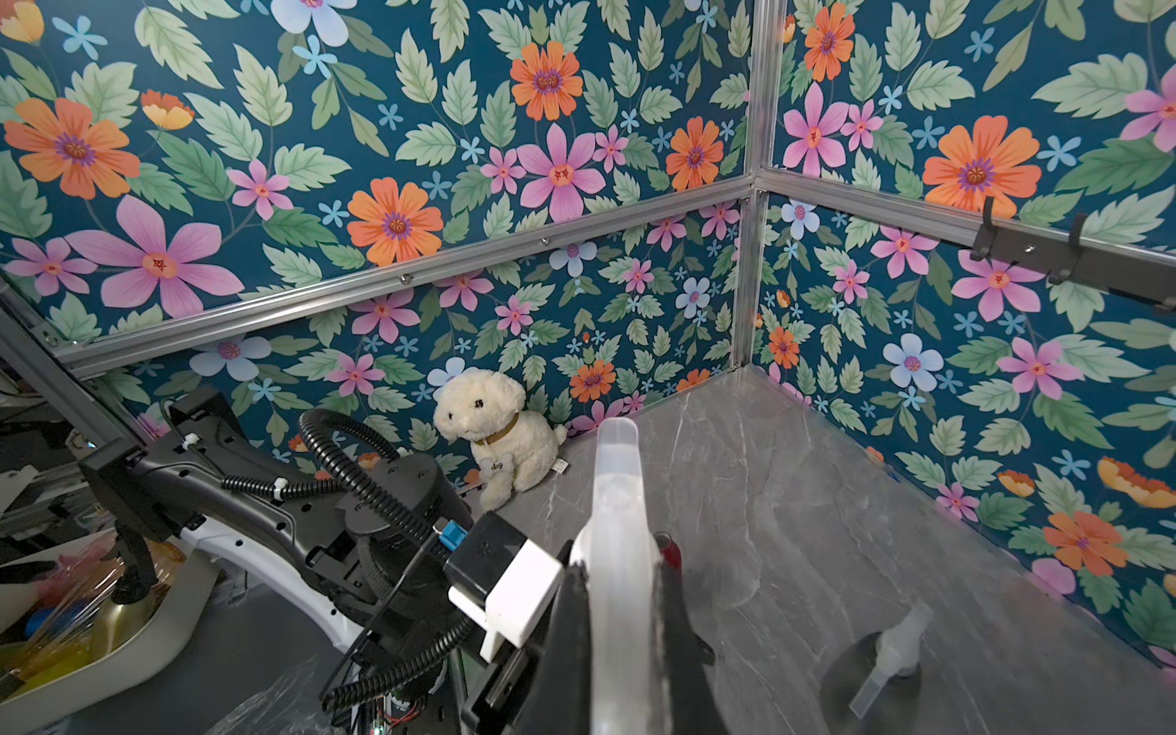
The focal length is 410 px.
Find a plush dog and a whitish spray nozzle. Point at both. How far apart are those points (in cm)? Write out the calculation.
Plush dog: at (479, 411), depth ≈ 67.6 cm
Whitish spray nozzle: at (900, 639), depth ≈ 35.1 cm
Offset in the image plane ≈ 47.8 cm
Depth offset = 67.6 − 35.1 = 32.5 cm
Distance = √(offset in the image plane² + depth offset²) = √(47.8² + 32.5²) = 57.8 cm
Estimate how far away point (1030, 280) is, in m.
0.481
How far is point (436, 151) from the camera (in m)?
0.557
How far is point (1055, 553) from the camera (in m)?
0.532
